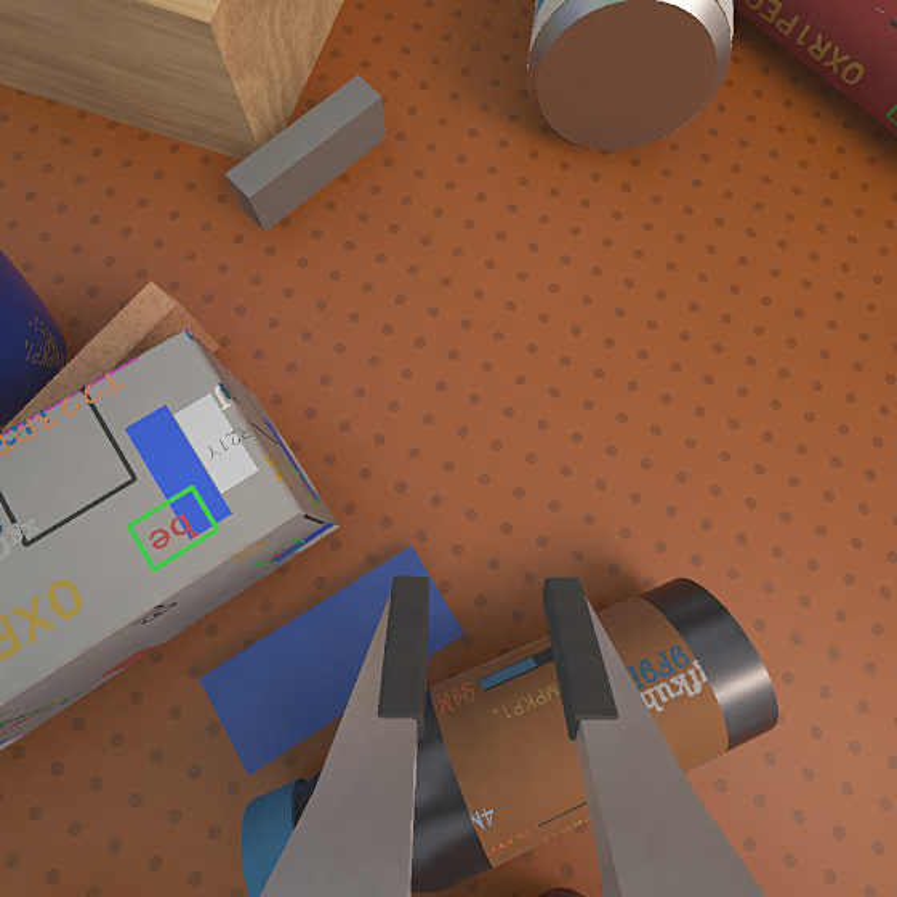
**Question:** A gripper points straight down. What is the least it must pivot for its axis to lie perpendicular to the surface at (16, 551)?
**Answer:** Approximately 0 deg

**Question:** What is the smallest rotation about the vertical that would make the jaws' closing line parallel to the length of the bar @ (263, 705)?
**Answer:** Approximately 32 deg

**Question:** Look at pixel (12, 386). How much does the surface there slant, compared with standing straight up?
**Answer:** Approximately 13 deg

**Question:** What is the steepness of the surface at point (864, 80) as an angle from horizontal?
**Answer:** Approximately 74 deg

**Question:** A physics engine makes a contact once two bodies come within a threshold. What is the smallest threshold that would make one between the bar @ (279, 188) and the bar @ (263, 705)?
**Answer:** Approximately 0.129 meters

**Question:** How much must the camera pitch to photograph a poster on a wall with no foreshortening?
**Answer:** Approximately 78 deg

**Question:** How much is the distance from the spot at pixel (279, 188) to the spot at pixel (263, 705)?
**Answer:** Approximately 0.173 meters

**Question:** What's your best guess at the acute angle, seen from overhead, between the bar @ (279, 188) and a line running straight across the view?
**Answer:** Approximately 44 deg

